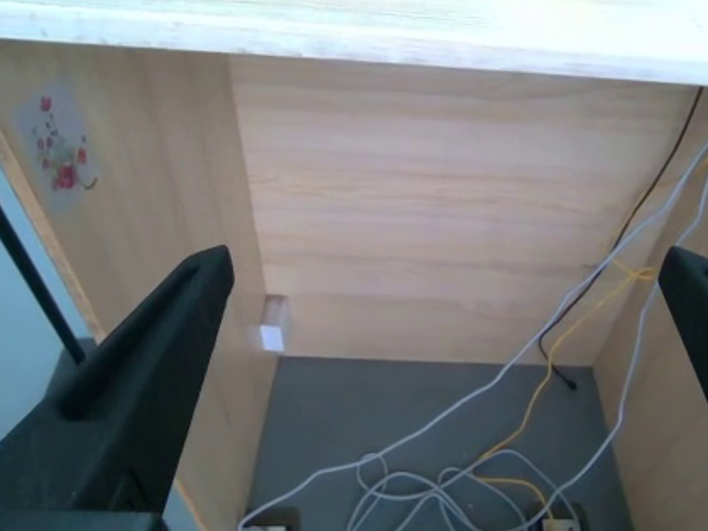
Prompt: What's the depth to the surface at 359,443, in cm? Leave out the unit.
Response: 120

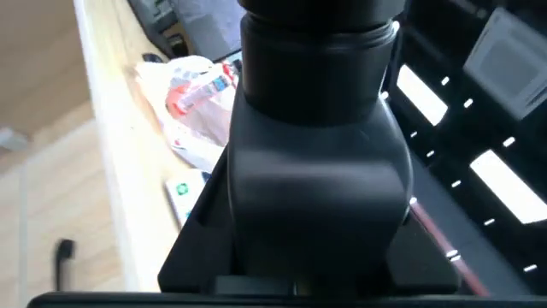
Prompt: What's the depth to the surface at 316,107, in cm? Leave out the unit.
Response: 6

